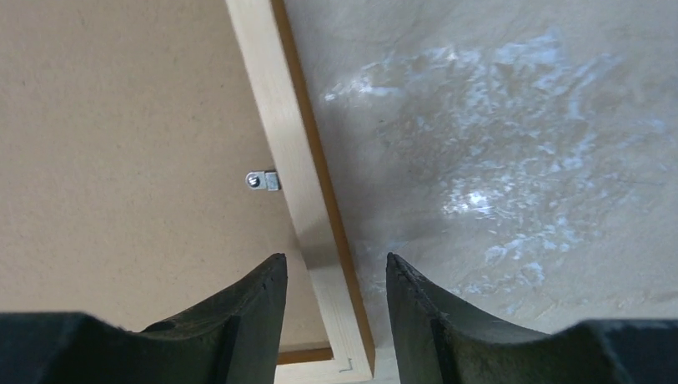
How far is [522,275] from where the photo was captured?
160 mm

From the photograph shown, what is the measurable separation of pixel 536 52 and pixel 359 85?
0.066m

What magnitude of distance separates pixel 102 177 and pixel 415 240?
148 millimetres

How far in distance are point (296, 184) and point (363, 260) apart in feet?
0.170

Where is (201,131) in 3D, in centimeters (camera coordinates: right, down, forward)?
(-6.0, -2.6, 15.9)

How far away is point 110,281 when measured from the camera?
0.182 meters

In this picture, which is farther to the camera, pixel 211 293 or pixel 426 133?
pixel 211 293

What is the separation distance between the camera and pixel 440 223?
158mm

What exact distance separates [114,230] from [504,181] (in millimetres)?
180

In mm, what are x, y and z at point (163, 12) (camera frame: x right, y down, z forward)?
(-70, -72, 145)

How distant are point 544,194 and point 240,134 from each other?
130 millimetres

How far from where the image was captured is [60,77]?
15.8 cm

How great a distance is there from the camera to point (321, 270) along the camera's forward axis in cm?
15.3

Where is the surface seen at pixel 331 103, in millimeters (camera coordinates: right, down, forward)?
(-3, -36, 147)

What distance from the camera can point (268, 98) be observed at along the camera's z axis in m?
0.133

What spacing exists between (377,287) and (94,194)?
141mm

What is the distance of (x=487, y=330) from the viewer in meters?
0.071

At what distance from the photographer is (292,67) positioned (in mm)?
133

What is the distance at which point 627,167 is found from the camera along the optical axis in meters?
0.140

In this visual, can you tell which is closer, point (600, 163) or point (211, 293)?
point (600, 163)
